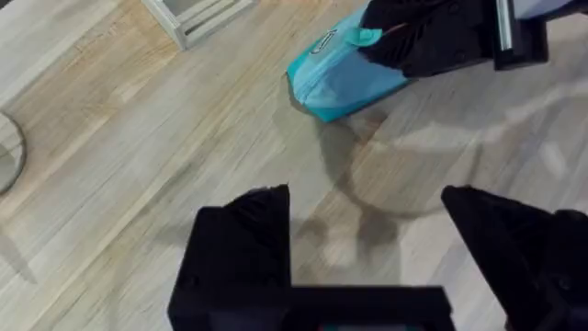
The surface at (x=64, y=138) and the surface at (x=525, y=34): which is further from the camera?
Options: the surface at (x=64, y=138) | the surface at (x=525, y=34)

the surface at (x=64, y=138)

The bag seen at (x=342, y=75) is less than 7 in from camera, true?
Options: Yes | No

No

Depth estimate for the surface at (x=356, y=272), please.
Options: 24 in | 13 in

13 in

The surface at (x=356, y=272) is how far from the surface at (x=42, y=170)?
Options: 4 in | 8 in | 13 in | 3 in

13 in

